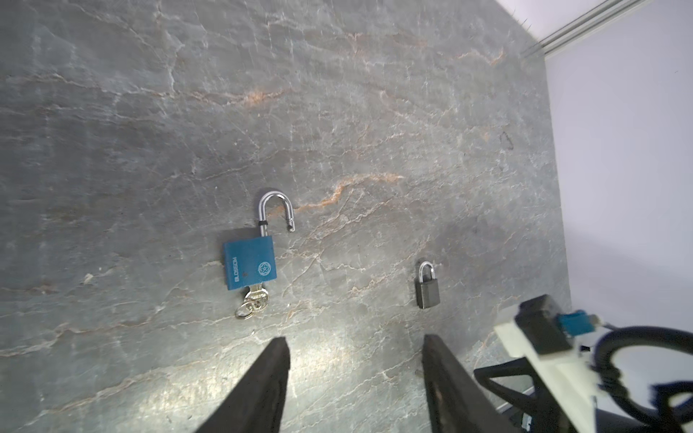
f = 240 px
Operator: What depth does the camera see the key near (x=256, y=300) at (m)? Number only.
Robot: 0.20
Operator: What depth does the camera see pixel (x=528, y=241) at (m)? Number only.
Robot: 0.47
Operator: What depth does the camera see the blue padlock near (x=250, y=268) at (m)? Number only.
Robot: 0.19
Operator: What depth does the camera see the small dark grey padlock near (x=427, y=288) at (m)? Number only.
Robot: 0.30
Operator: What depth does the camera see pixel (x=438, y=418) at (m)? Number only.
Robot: 0.08
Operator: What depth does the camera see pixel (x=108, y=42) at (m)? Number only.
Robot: 0.17
